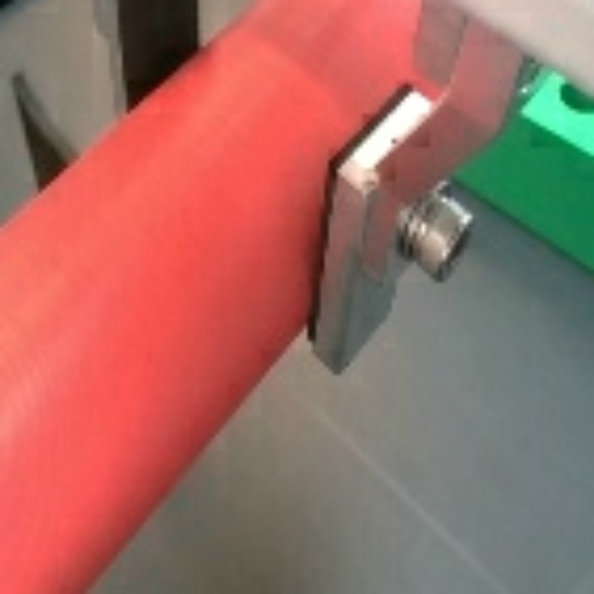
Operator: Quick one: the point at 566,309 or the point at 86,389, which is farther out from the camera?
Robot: point at 566,309
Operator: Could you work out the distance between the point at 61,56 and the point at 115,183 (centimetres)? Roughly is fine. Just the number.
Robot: 37
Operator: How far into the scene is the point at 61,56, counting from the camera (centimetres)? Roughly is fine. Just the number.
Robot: 45
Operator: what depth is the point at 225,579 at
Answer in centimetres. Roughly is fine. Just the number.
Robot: 27
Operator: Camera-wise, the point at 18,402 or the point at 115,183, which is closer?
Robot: point at 18,402
